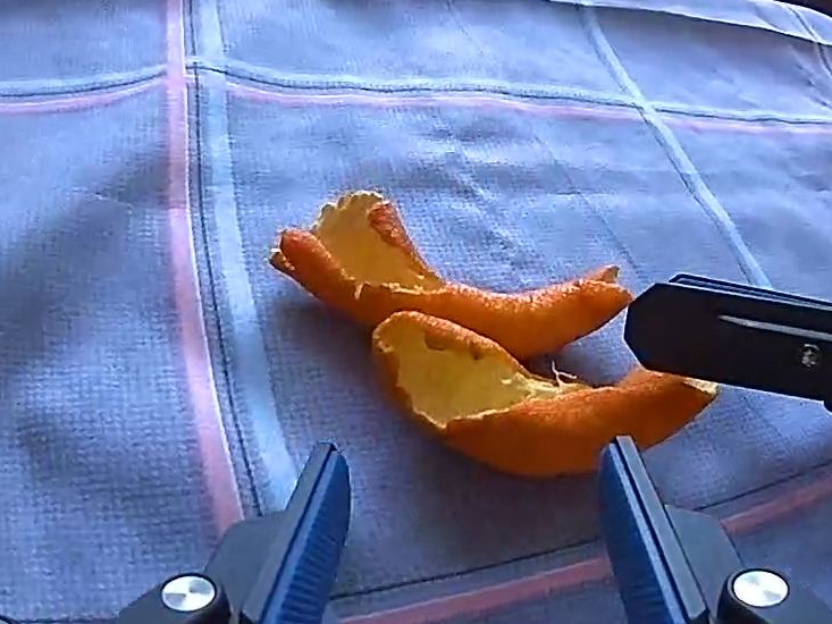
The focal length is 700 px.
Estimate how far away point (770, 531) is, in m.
0.156
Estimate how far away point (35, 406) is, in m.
0.120
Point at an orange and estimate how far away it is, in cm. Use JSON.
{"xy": [530, 426], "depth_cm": 13.2}
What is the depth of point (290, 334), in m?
0.151
